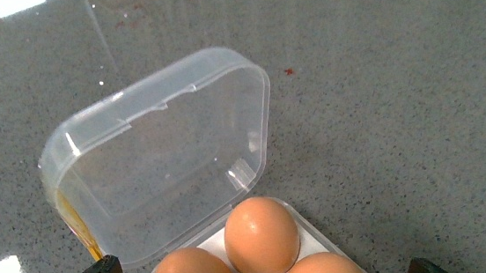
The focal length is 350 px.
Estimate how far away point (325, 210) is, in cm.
25.2
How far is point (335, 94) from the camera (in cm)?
33.5
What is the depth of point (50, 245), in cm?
26.5
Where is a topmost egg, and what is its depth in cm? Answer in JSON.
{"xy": [261, 228], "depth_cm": 18.2}
